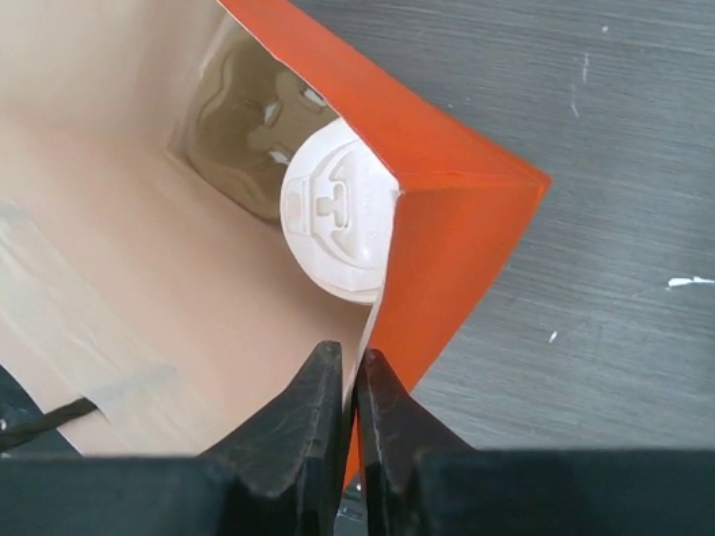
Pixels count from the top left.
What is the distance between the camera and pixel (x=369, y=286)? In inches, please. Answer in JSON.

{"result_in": 11}

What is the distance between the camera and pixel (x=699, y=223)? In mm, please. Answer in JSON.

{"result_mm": 361}

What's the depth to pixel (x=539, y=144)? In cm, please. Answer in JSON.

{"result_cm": 38}

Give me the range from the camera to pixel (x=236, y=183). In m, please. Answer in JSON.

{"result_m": 0.38}

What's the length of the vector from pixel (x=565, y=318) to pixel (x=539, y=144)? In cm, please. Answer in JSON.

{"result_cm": 11}

